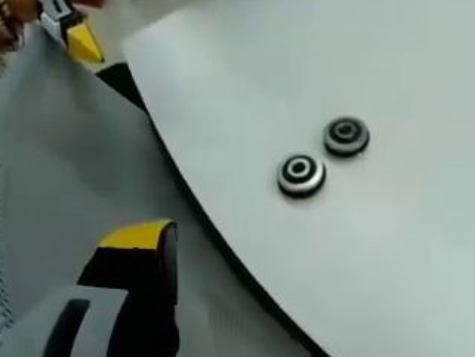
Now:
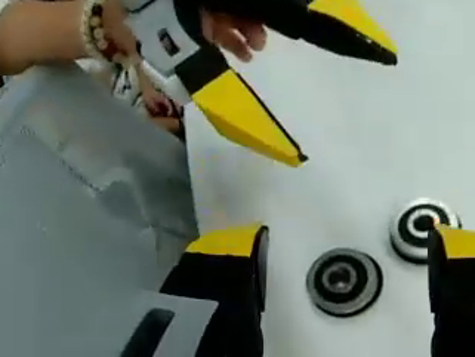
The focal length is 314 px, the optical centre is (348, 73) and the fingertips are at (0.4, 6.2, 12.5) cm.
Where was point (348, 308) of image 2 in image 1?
[305, 188]
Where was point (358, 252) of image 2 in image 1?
[306, 153]
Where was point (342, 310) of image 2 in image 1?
[301, 189]
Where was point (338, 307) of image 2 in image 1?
[297, 187]
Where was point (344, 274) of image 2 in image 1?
[300, 166]
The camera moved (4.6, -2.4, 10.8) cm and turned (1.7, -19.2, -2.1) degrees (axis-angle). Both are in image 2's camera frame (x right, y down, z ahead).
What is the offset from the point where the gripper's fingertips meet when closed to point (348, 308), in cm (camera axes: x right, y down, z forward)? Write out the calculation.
Match in image 1: (305, 188)
Lens distortion: too large to triangulate
Depth by eye ≈ 13.5 cm
Right of the camera ≈ 0.0 cm
Down from the camera ≈ 12.7 cm
From the fingertips = (right, down, depth) - fingertips = (0.0, 12.7, 13.5) - (0.4, 6.2, 12.5) = (-0.4, 6.5, 1.0) cm
Between the fingers? no
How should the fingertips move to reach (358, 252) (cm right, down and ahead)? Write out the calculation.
Match in image 1: (306, 153)
Lens distortion: too large to triangulate
Depth by eye ≈ 16.0 cm
Right of the camera ≈ 0.6 cm
Down from the camera ≈ 10.3 cm
From the fingertips = (right, down, depth) - fingertips = (0.6, 10.3, 16.0) - (0.4, 6.2, 12.5) = (0.2, 4.1, 3.5) cm
Between the fingers? no
